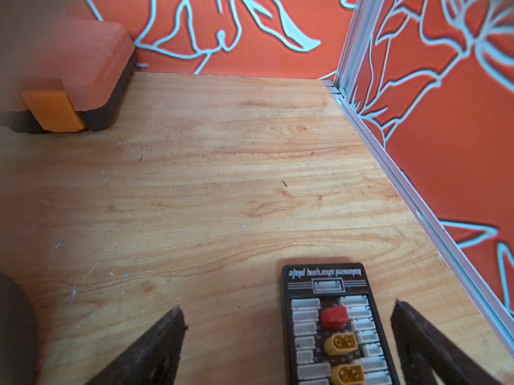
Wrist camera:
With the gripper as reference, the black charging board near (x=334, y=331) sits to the right.
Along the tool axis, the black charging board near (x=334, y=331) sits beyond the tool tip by 3.0 cm.
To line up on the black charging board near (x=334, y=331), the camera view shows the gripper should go down.
